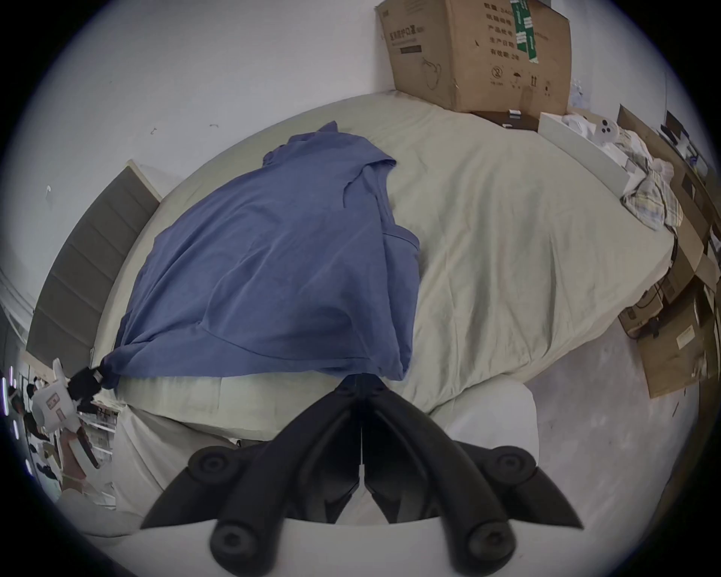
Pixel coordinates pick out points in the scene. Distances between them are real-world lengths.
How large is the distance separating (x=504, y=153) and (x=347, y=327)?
393 millimetres

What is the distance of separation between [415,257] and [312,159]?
1.003 feet

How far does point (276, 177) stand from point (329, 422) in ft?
1.360

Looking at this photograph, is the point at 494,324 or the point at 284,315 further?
the point at 284,315

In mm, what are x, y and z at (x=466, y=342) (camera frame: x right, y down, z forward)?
(83, 42, 151)

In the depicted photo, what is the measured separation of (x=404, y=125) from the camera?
0.392 metres

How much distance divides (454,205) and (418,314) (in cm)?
14.6

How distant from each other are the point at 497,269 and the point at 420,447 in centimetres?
17.7

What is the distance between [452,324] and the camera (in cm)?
16.1

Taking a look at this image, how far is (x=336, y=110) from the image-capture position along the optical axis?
2.047 ft

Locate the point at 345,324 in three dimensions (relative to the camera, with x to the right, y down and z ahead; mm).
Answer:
(-14, 32, 191)

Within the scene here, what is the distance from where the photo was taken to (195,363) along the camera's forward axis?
209mm

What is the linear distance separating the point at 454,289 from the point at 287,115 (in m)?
1.130

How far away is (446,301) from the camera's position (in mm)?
171

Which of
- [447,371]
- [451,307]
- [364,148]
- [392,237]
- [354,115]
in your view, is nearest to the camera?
[447,371]

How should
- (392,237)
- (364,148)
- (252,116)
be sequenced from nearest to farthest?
(392,237), (364,148), (252,116)

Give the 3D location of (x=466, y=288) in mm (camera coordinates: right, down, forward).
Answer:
(93, -1, 173)

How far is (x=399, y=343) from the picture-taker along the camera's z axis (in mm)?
167

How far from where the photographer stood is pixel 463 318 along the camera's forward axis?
161 millimetres

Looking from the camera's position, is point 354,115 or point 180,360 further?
point 354,115

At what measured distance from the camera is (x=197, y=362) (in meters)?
0.209

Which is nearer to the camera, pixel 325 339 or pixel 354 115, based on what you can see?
pixel 325 339

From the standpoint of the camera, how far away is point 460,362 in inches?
5.73
